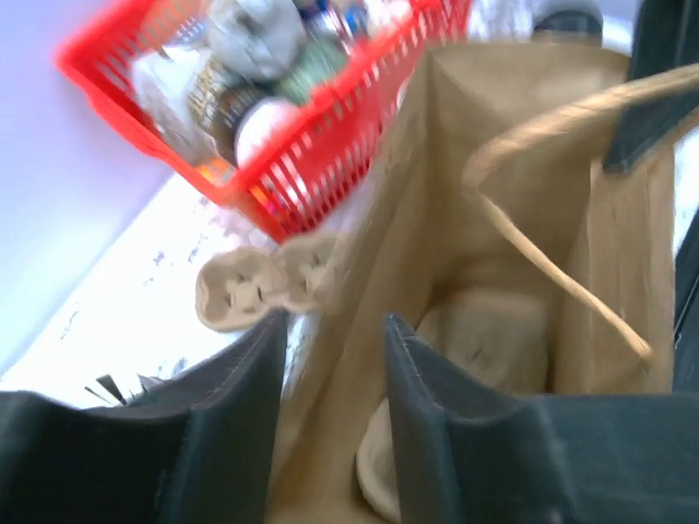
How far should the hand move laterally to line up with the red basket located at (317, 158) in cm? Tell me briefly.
Best guess: 3.4 centimeters left.
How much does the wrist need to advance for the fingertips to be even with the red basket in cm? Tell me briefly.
Close to 32.9 centimeters.
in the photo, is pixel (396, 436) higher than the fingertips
No.
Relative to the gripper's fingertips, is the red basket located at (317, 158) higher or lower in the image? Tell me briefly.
The red basket located at (317, 158) is higher in the image.
